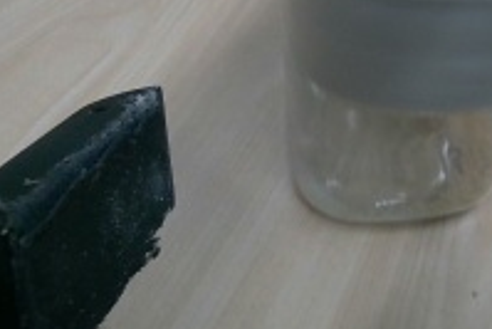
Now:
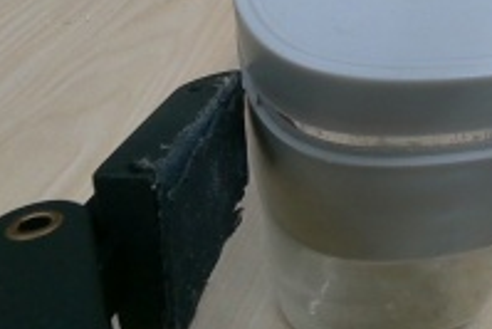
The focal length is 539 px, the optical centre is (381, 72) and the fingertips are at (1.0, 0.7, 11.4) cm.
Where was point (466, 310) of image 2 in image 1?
[465, 194]
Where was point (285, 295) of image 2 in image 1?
[301, 165]
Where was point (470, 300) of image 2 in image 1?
[470, 184]
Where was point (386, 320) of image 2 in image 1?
[391, 193]
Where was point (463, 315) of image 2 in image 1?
[463, 199]
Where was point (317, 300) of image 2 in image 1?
[330, 169]
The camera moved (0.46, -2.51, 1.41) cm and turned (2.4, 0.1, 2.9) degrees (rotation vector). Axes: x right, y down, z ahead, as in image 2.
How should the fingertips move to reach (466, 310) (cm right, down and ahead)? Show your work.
In image 1: (465, 194)
Lens distortion: small
Corrected for the turn = (465, 194) rotated by (-2.4, -0.1, -2.9) degrees = (472, 213)
Parallax in y = 213 - 310 = -97 px
Pixels from centre = 213 - 72 = 141 px
Depth = (focal length × move down - pixels from centre × move ahead) / parallax = (539 × (-2.51) - 141 × 1.41) / (-97) = (-1352.89 - 198.81) / (-97) = -1551.7 / (-97) = 16.0 cm
Right of the camera = (x - centre x) × depth / focal length = (466 - 381) × 16.0 / 539 = 2.5 cm
Down from the camera = (y - centre y) × depth / focal length = (310 - 72) × 16.0 / 539 = 7.1 cm
Offset = (right, down, depth) - fingertips = (2.5, 7.1, 16.0) - (1.0, 0.7, 11.4) = (1.5, 6.4, 4.6) cm
Between the fingers? no
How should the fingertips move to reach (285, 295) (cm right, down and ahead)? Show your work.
In image 1: (301, 165)
Lens distortion: small
Corrected for the turn = (301, 165) rotated by (-2.4, -0.1, -2.9) degrees = (305, 192)
Parallax in y = 192 - 295 = -103 px
Pixels from centre = 192 - 72 = 120 px
Depth = (focal length × move down - pixels from centre × move ahead) / parallax = (539 × (-2.51) - 120 × 1.41) / (-103) = (-1352.89 - 169.2) / (-103) = -1522.09 / (-103) = 14.8 cm
Right of the camera = (x - centre x) × depth / focal length = (285 - 381) × 14.8 / 539 = -2.6 cm
Down from the camera = (y - centre y) × depth / focal length = (295 - 72) × 14.8 / 539 = 6.1 cm
Offset = (right, down, depth) - fingertips = (-2.6, 6.1, 14.8) - (1.0, 0.7, 11.4) = (-3.6, 5.4, 3.4) cm
Between the fingers? no
